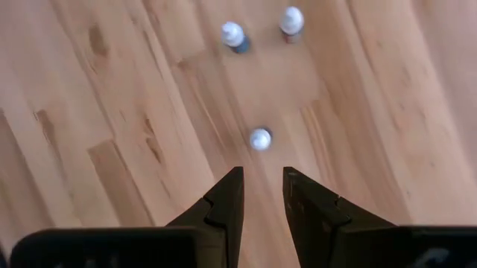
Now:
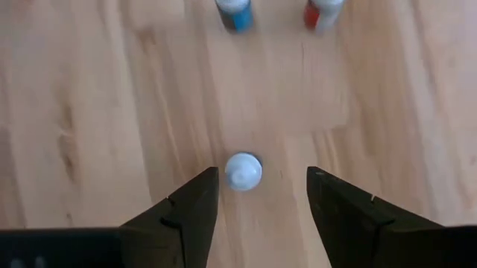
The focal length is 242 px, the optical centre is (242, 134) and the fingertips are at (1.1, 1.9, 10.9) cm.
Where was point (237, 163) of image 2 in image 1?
[255, 135]
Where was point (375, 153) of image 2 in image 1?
[339, 113]
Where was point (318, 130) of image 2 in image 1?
[303, 106]
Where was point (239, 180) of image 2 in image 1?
[258, 144]
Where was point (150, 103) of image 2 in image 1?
[195, 107]
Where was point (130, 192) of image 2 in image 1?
[196, 166]
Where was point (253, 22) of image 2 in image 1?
[250, 46]
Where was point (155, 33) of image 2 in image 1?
[189, 62]
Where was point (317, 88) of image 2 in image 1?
[297, 78]
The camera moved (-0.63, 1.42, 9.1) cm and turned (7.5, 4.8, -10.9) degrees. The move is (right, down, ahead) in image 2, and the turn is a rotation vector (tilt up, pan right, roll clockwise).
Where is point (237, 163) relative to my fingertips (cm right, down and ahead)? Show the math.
Same point in image 1: (255, 135)
Lens distortion: small
Corrected for the turn = (255, 135) rotated by (-7.5, -4.8, 10.9) degrees = (231, 167)
Disparity in x = 231 - 237 = -6 px, too small to triangulate
Estimated depth ~ 12.3 cm
Right of the camera = (x - centre x) * depth / focal length = (237 - 242) * 12.3 / 242 = -0.3 cm
Down from the camera = (y - centre y) * depth / focal length = (163 - 134) * 12.3 / 242 = 1.5 cm
Offset = (right, down, depth) - fingertips = (-0.3, 1.5, 12.3) - (1.1, 1.9, 10.9) = (-1.4, -0.4, 1.4) cm
Is that point where the fingertips would close? maybe
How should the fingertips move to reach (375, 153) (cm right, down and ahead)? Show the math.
Same point in image 1: (339, 113)
Lens distortion: small
Corrected for the turn = (339, 113) rotated by (-7.5, -4.8, 10.9) degrees = (316, 161)
Disparity in x = 316 - 375 = -59 px
Pixels from centre = 316 - 242 = 74 px
Depth = (focal length * move right - pixels from centre * move ahead) / disparity = (242 * (-0.63) - 74 * 9.1) / (-59) = (-152.46 - 673.4) / (-59) = -825.86 / (-59) = 14.0 cm
Right of the camera = (x - centre x) * depth / focal length = (375 - 242) * 14.0 / 242 = 7.7 cm
Down from the camera = (y - centre y) * depth / focal length = (153 - 134) * 14.0 / 242 = 1.1 cm
Offset = (right, down, depth) - fingertips = (7.7, 1.1, 14.0) - (1.1, 1.9, 10.9) = (6.6, -0.8, 3.1) cm
Is that point where the fingertips would close? no
